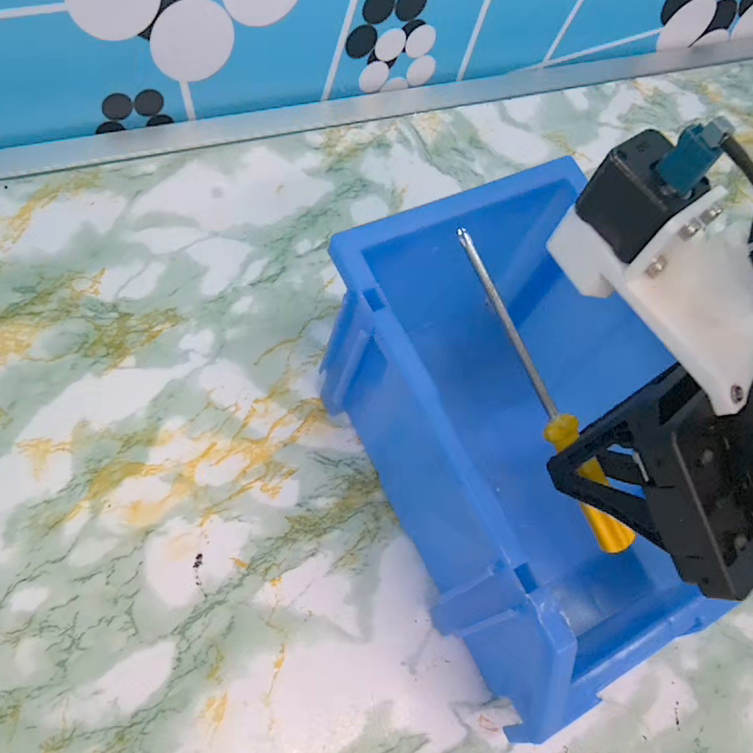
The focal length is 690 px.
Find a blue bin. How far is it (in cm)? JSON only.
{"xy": [593, 603], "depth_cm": 41.5}
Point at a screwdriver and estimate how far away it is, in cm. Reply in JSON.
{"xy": [614, 535], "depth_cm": 31.1}
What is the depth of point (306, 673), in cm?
37.0
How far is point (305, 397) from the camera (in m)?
0.421
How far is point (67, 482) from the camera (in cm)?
37.4
